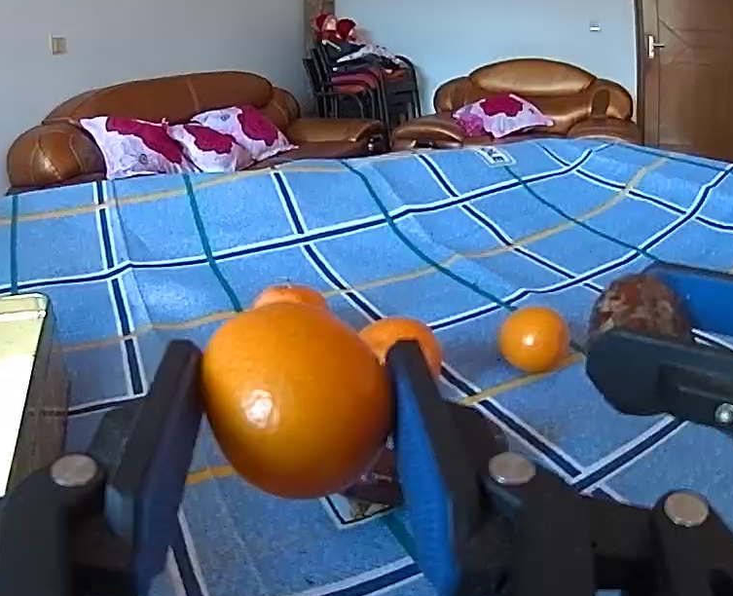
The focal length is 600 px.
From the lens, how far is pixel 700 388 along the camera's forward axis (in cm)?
11.9

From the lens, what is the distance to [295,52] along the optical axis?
431.0 centimetres

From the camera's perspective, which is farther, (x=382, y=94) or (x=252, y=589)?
(x=382, y=94)

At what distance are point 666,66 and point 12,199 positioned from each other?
4384 mm

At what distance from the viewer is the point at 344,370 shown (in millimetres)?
106

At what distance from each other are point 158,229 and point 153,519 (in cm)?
40.7

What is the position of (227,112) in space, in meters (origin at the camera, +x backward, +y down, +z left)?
(-3.019, -0.990, 0.742)

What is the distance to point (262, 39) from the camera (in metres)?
3.937

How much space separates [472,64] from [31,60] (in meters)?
3.067

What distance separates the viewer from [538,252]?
0.470m

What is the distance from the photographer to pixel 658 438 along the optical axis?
0.247 metres

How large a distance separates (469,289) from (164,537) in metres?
0.349

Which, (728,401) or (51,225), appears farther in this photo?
(51,225)

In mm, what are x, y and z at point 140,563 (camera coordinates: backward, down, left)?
(-71, 37, 29)

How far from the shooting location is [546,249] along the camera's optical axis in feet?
1.550

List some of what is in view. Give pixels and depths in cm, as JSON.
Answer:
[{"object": "blue checked cloth", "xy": [553, 213], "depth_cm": 52.5}]

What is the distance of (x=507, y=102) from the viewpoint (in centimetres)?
348.4

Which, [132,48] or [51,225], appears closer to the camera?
[51,225]
